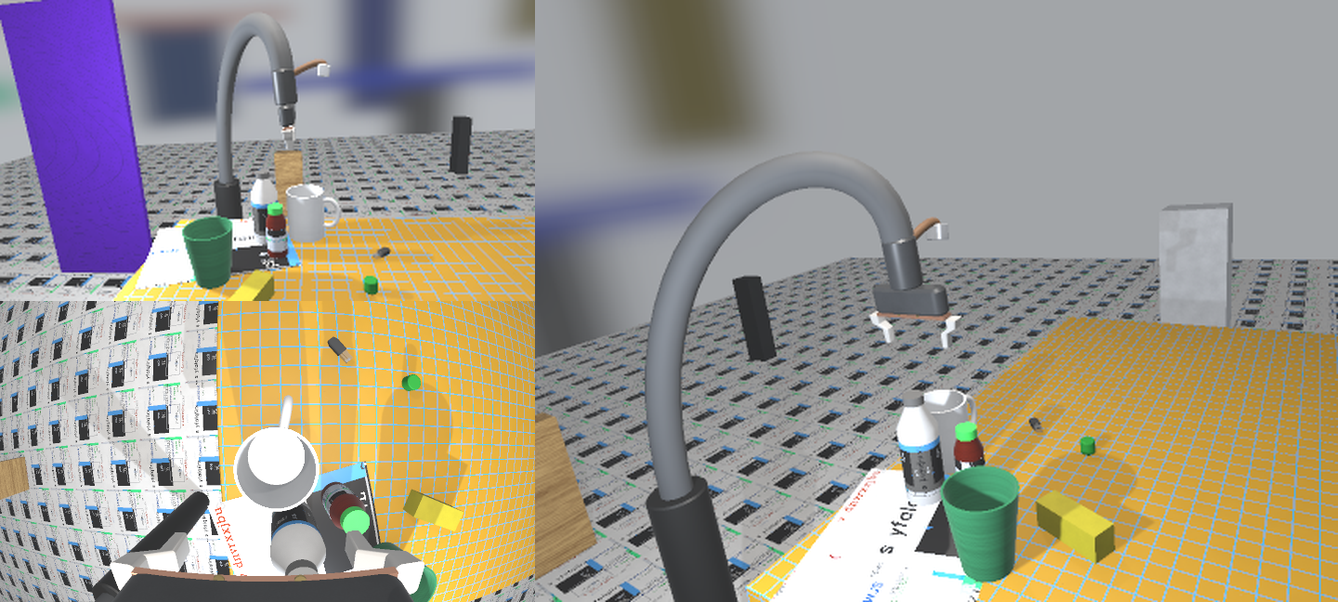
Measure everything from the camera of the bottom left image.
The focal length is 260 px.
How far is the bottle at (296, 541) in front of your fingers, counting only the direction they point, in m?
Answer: 0.083 meters
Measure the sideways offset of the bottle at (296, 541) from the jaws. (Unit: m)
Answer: 0.025 meters right
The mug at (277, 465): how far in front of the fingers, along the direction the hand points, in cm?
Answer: 20.6 centimeters
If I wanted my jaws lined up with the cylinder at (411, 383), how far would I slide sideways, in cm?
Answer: 19.2 centimeters right
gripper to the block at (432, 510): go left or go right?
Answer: Right
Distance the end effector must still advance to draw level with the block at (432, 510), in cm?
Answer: 17.3 centimeters
